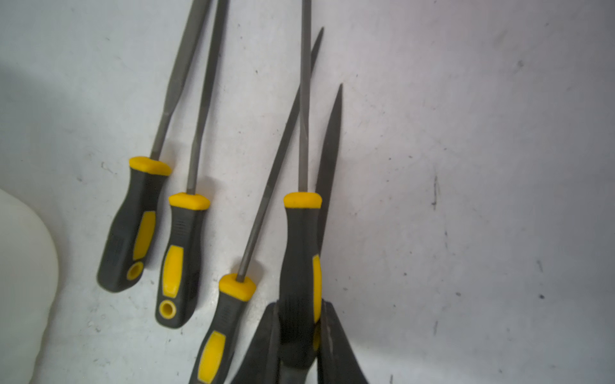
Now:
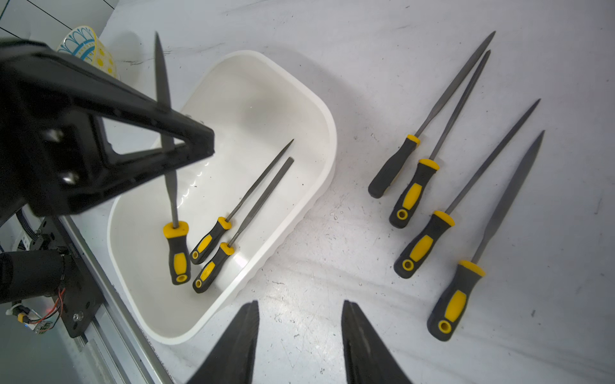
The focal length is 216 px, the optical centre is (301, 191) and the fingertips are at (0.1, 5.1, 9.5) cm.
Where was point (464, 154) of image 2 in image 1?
[245, 159]
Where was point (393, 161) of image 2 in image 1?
[120, 221]
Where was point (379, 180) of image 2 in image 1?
[106, 266]
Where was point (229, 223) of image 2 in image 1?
out of view
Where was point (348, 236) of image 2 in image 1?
[126, 352]
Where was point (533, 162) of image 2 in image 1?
[339, 144]
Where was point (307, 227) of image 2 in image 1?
[61, 358]
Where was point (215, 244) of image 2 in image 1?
out of view
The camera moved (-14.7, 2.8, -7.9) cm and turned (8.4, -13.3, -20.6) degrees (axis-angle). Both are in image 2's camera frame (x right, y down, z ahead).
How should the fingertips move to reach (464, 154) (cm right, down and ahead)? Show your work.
Match in image 1: (245, 159)
Lens distortion: small
With the camera's turn undone = (245, 159) rotated by (-8.4, 13.3, 20.6) degrees = (304, 183)
Parallax in x = 304 − 464 = -160 px
Pixels from centre = 304 − 301 = 3 px
Depth = (focal length × move right − pixels from centre × move ahead) / parallax = (216 × (-14.7) − 3 × (-7.9)) / (-160) = (-3175.2 − (-23.7)) / (-160) = -3151.5 / (-160) = 19.7 cm
Right of the camera ≈ 14.9 cm
Down from the camera ≈ -3.2 cm
From the fingertips = (right, down, depth) − fingertips = (14.9, -3.2, 19.7) − (0.1, 5.1, 9.5) = (14.8, -8.3, 10.2) cm
Would the fingertips close on that exact spot? no
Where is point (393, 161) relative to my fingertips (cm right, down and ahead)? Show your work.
Match in image 1: (120, 221)
Lens distortion: small
With the camera's turn undone = (120, 221) rotated by (-8.4, 13.3, 20.6) degrees = (186, 197)
Parallax in x = 186 − 393 = -207 px
Pixels from centre = 186 − 301 = -115 px
Depth = (focal length × move right − pixels from centre × move ahead) / parallax = (216 × (-14.7) − (-115) × (-7.9)) / (-207) = (-3175.2 − 908.5) / (-207) = -4083.7 / (-207) = 19.7 cm
Right of the camera ≈ 8.4 cm
Down from the camera ≈ -2.6 cm
From the fingertips = (right, down, depth) − fingertips = (8.4, -2.6, 19.7) − (0.1, 5.1, 9.5) = (8.3, -7.7, 10.2) cm
Would the fingertips close on that exact spot? no
